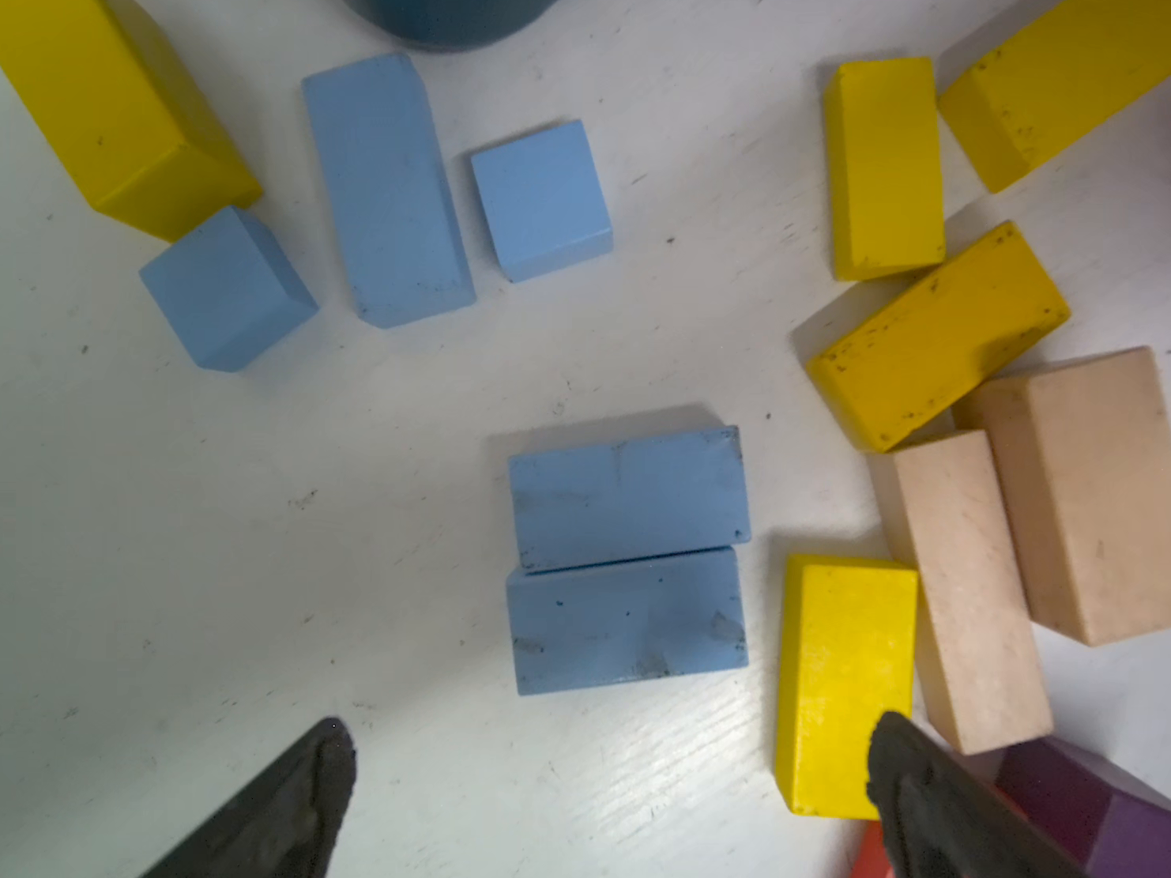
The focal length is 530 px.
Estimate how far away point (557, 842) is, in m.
0.15
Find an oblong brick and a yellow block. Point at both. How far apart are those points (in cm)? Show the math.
Oblong brick: pixel (386, 190), depth ≈ 13.6 cm
Yellow block: pixel (845, 673), depth ≈ 13.6 cm
Difference in the image plane ≈ 16.5 cm
Depth difference = 13.6 - 13.6 = 0.0 cm
Total distance = sqrt(difference in the image plane^2 + depth difference^2) = sqrt(16.5^2 + 0.0^2) = 16.5 cm
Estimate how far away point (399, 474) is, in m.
0.15
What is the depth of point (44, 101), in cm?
12.4
